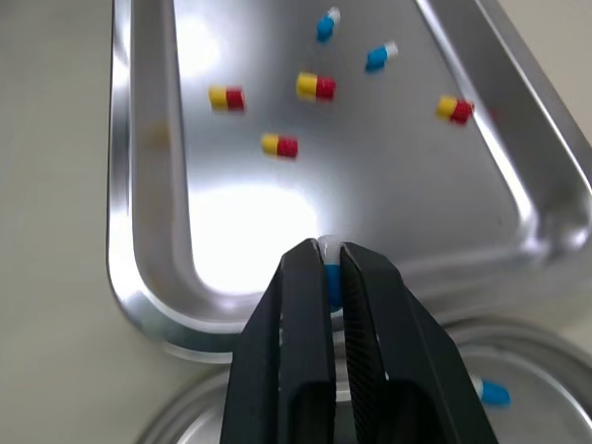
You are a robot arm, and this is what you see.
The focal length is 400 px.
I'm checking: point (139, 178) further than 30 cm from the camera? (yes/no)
no

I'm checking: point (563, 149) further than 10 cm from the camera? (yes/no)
yes

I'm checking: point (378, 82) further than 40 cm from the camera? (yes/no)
no

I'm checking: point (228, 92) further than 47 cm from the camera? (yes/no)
no

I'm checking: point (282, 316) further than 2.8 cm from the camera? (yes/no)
yes

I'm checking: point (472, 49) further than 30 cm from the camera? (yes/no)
no

